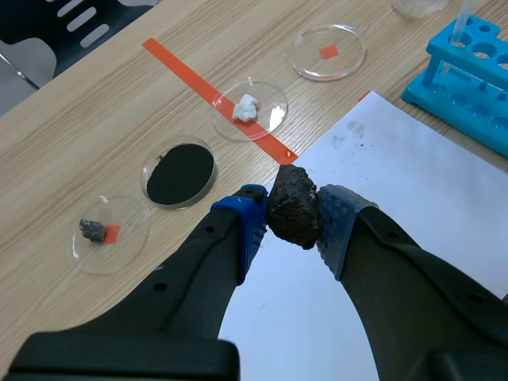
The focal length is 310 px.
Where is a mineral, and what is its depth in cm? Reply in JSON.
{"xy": [294, 207], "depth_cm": 13.5}
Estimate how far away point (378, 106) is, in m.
0.340
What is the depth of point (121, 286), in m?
0.309
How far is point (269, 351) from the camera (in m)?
0.258
